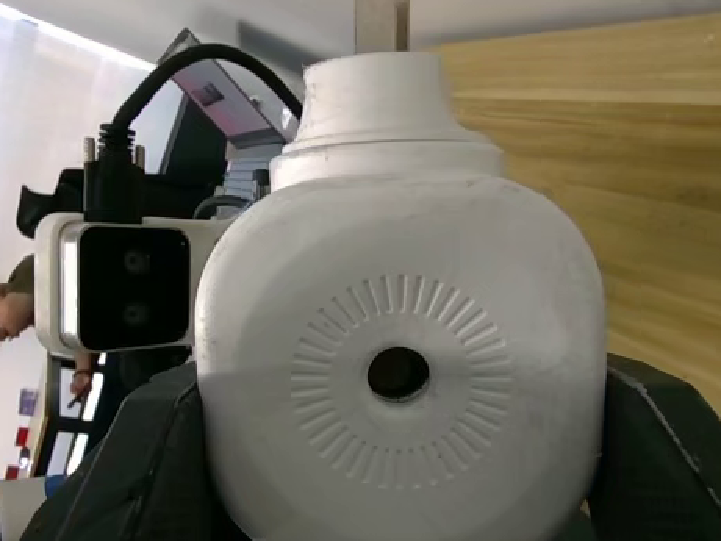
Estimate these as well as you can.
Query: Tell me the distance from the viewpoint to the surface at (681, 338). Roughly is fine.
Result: 36 centimeters
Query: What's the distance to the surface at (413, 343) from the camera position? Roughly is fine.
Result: 8 centimeters
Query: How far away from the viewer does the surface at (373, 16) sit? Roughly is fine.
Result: 10 centimeters
